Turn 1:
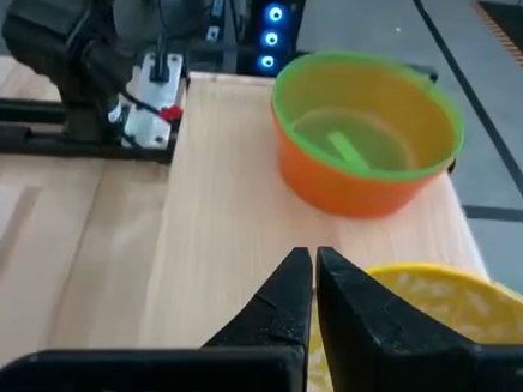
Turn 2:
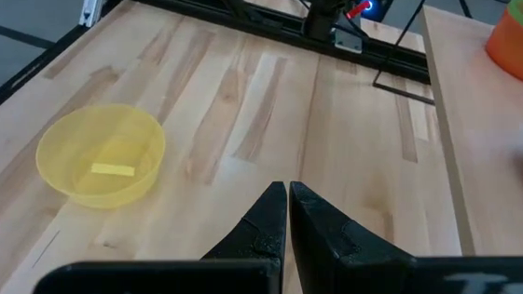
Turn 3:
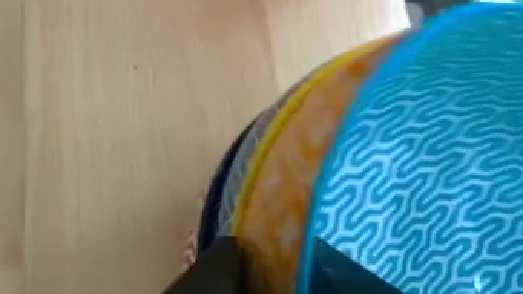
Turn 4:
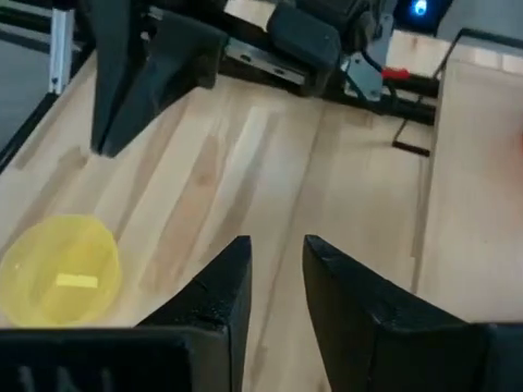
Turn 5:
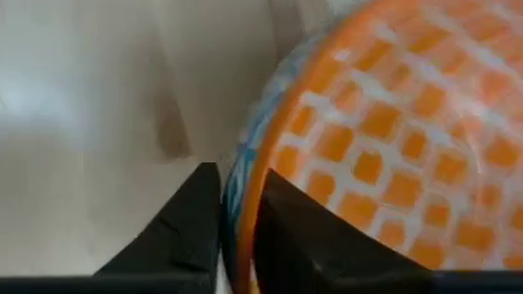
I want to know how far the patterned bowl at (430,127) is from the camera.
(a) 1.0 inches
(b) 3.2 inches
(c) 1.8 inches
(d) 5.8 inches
(d) 5.8 inches
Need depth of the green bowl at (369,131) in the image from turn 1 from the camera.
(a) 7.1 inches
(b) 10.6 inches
(b) 10.6 inches
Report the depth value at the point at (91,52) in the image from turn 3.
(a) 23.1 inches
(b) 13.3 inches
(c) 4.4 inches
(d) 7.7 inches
(d) 7.7 inches
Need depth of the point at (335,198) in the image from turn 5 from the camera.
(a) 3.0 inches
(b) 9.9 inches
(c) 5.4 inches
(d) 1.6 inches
(c) 5.4 inches
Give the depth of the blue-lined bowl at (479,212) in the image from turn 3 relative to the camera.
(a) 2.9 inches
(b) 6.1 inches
(b) 6.1 inches
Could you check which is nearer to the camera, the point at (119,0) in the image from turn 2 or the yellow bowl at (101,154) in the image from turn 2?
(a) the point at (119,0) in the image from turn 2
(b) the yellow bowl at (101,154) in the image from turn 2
(b) the yellow bowl at (101,154) in the image from turn 2
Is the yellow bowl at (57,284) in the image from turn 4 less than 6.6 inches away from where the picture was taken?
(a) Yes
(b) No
(b) No
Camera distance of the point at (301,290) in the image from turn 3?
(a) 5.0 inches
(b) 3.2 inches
(b) 3.2 inches
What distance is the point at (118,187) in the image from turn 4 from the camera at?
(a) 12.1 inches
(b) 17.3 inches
(b) 17.3 inches
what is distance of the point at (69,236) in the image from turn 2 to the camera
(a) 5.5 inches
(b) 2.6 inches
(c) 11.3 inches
(c) 11.3 inches
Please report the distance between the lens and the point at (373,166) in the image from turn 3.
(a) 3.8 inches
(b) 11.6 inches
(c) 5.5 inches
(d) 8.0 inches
(c) 5.5 inches
